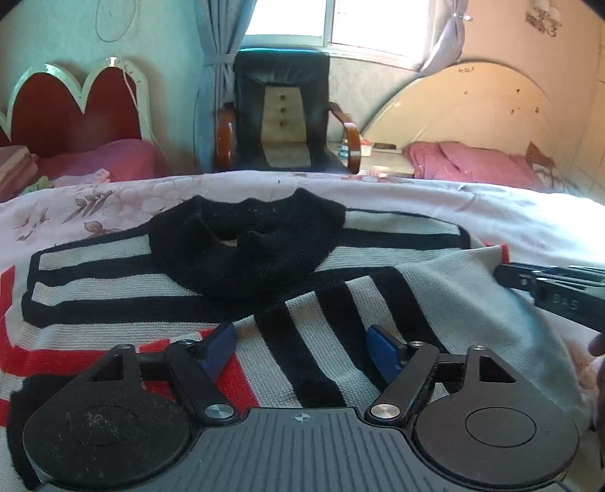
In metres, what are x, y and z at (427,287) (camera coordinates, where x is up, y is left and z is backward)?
(-0.016, -0.080, -0.169)

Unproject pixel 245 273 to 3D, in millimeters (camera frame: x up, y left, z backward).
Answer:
(-7, 37, -182)

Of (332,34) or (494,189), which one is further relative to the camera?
(332,34)

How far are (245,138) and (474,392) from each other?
1.35 meters

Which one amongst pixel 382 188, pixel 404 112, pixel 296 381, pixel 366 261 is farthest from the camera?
pixel 404 112

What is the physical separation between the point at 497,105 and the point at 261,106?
1.46 meters

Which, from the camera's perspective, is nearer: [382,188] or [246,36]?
[382,188]

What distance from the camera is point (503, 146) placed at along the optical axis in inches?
57.72

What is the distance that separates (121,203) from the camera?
232mm

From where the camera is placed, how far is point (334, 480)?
4.3 cm

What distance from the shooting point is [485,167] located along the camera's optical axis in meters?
1.29

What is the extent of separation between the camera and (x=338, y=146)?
1360 millimetres

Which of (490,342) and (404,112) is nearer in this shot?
(490,342)

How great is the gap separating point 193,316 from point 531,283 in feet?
0.74

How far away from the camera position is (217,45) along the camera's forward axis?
3.058ft

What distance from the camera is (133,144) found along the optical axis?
3.777 feet

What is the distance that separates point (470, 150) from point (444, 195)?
4.998ft

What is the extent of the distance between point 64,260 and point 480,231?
0.39 metres

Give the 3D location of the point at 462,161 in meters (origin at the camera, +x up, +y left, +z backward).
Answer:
(0.557, -0.880, -1.311)

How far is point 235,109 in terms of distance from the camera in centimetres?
115.0

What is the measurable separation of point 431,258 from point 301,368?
13.5cm

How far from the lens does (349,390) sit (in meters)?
0.13

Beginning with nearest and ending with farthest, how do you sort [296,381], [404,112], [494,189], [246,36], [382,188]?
[296,381]
[382,188]
[494,189]
[246,36]
[404,112]
